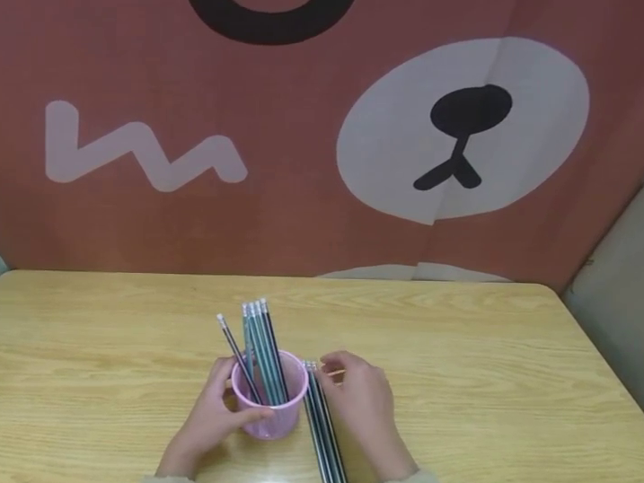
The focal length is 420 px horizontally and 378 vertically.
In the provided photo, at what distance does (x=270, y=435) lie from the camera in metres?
0.519

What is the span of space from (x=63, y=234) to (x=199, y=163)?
300mm

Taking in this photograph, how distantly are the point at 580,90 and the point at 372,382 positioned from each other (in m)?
0.478

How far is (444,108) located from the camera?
59.1 centimetres

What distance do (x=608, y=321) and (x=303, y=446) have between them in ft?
1.710

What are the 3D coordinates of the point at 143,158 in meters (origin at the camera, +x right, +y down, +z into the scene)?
(-0.253, -0.133, 0.587)

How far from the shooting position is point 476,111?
599 mm

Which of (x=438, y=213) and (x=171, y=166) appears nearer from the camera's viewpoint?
(x=171, y=166)

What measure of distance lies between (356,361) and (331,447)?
5.30 inches

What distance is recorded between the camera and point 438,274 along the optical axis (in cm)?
80.2

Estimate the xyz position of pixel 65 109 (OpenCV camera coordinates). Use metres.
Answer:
(-0.339, -0.195, 0.534)

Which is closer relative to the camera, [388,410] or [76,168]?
[388,410]

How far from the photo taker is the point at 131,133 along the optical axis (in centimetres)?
56.5

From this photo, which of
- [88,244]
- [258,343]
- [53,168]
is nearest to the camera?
[258,343]

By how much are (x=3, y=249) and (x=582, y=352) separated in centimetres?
98.4

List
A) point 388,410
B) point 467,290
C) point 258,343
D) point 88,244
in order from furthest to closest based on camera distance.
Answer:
1. point 467,290
2. point 88,244
3. point 258,343
4. point 388,410

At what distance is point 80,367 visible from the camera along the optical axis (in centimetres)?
55.4

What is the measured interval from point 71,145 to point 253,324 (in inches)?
14.96

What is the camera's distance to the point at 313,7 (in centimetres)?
49.6

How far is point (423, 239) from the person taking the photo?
74.0cm

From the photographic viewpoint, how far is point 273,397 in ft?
1.688

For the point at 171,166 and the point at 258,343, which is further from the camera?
the point at 171,166

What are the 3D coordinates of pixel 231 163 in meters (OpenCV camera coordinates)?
(-0.131, -0.124, 0.606)
